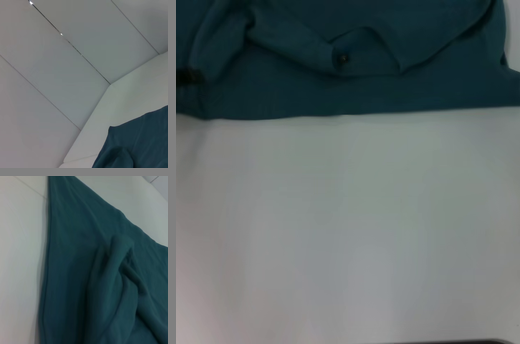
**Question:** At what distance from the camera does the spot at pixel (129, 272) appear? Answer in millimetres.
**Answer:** 350 mm

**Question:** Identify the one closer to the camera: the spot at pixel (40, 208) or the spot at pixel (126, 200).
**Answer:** The spot at pixel (40, 208)

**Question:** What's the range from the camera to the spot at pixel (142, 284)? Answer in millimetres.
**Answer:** 334 mm

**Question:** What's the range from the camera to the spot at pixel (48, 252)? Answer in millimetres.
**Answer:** 261 mm

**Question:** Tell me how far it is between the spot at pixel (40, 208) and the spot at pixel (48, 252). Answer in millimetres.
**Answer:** 68 mm

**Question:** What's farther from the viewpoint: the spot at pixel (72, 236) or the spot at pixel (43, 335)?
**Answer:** The spot at pixel (72, 236)

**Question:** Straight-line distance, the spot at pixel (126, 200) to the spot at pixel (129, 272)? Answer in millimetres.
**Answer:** 311 mm

